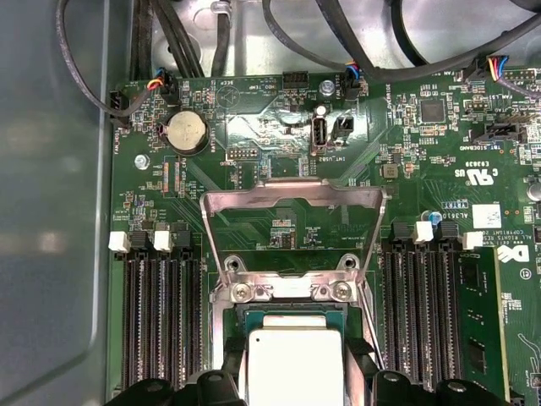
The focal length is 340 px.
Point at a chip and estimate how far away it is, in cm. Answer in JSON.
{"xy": [433, 109], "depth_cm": 16.6}
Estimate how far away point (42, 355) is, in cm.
12.3
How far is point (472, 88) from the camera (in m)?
0.17
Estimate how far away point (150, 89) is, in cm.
15.2
